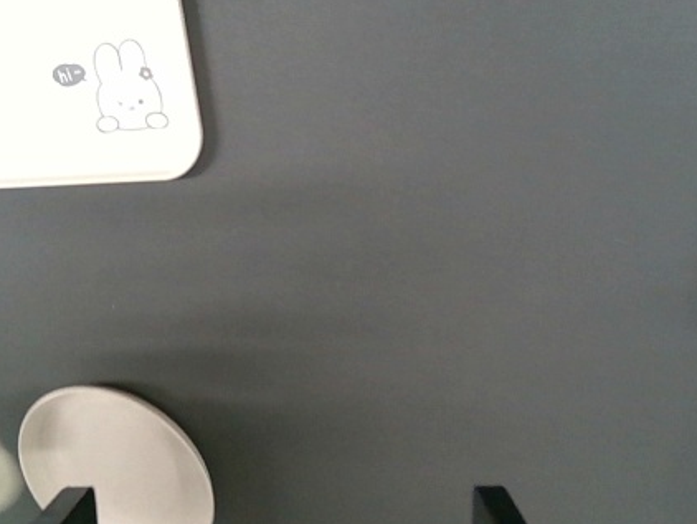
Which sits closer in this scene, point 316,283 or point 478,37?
point 478,37

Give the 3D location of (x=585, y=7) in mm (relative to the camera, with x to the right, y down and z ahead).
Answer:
(138, -149, 385)

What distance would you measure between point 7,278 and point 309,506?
1.099ft

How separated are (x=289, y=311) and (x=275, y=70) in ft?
0.59

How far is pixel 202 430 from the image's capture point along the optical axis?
0.56m

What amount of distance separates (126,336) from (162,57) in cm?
23.6

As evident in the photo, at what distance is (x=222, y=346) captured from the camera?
1.712 ft

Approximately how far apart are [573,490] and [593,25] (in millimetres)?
339

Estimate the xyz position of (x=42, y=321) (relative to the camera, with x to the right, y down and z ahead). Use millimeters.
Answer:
(-273, 53, 552)

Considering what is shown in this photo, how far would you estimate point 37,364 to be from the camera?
57.2 centimetres

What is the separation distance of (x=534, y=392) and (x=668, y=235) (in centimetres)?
14.5

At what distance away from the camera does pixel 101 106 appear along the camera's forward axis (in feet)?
1.53

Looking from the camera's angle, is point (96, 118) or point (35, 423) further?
point (35, 423)

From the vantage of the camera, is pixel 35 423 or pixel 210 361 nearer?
pixel 210 361

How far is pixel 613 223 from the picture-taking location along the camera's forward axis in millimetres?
425

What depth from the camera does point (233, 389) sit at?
0.54m

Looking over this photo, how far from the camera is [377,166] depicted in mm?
443

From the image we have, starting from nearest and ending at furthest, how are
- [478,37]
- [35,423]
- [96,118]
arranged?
[478,37] → [96,118] → [35,423]

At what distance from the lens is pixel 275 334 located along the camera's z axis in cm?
50.7

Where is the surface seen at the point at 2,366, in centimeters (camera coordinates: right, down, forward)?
(-32.7, 9.8, 58.1)

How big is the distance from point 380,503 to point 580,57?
0.38 metres

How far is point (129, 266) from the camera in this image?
1.684 ft

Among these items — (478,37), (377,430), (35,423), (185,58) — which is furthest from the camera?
(35,423)
